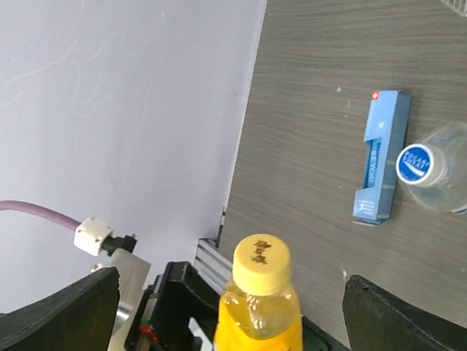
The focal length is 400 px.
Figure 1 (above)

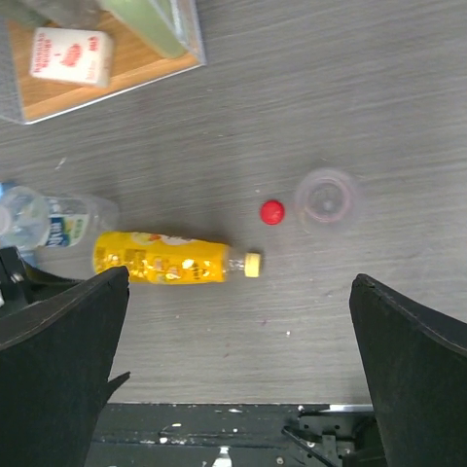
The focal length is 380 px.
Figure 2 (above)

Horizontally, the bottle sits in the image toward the left.
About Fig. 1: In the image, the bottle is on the right.
